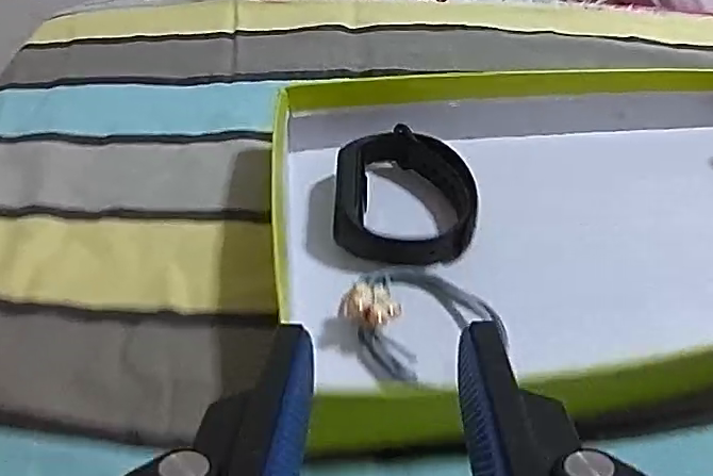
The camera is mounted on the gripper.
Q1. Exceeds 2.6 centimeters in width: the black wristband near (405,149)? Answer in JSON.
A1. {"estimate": true}

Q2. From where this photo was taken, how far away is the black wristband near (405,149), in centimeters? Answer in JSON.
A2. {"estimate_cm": 26.6}

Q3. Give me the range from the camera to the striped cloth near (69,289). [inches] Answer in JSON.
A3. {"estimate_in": 8.5}

